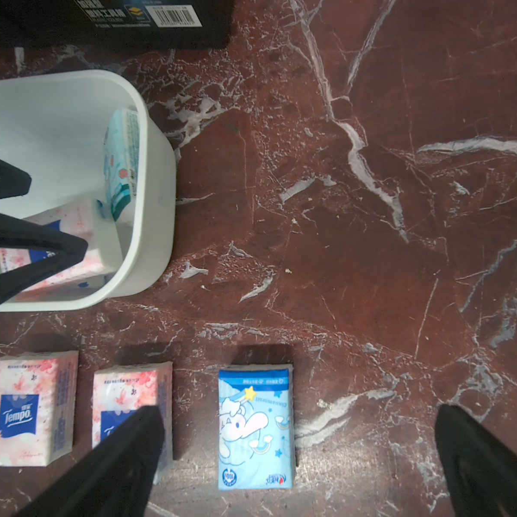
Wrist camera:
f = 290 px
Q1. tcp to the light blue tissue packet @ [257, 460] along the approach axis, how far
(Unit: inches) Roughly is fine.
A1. 2 inches

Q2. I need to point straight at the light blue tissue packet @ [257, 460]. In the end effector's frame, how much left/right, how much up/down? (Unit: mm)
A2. left: 29 millimetres and down: 121 millimetres

